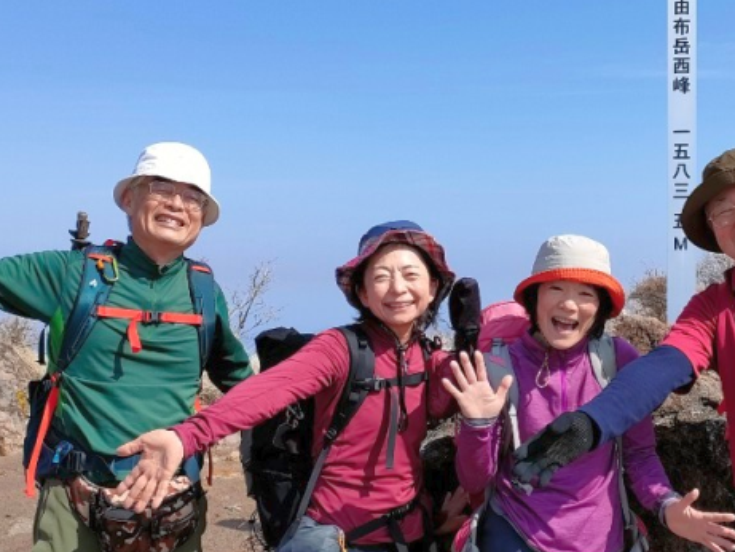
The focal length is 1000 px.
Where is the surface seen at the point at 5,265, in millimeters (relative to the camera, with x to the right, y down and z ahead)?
(-1416, -39, 4269)

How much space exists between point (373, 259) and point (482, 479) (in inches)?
37.8

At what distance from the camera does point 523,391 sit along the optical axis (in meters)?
3.93

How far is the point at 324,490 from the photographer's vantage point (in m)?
4.01

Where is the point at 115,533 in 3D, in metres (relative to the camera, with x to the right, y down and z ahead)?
(-0.96, 1.01, 4.11)

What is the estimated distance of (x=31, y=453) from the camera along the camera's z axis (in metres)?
4.30

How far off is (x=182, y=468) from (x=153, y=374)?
1.32 ft

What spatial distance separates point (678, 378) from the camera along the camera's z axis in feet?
11.5

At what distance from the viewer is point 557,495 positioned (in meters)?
3.73

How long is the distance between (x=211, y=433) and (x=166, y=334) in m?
0.72

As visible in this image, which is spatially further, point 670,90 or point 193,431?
point 670,90

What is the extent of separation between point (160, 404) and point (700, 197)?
233 cm

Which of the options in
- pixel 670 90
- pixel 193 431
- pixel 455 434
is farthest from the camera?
pixel 670 90

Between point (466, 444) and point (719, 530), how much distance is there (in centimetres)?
99

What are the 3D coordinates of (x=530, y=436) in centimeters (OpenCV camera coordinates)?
(64, 63, 386)

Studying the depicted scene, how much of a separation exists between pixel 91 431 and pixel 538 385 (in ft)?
5.81

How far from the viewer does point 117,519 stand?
4087 mm

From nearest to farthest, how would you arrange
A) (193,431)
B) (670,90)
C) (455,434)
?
(193,431)
(455,434)
(670,90)

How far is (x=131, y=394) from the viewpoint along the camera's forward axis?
13.9 feet

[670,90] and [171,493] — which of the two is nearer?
[171,493]

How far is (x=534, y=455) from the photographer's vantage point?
10.9 feet

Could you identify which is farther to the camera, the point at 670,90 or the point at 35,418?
the point at 670,90

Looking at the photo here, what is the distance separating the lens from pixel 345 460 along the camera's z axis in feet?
13.2
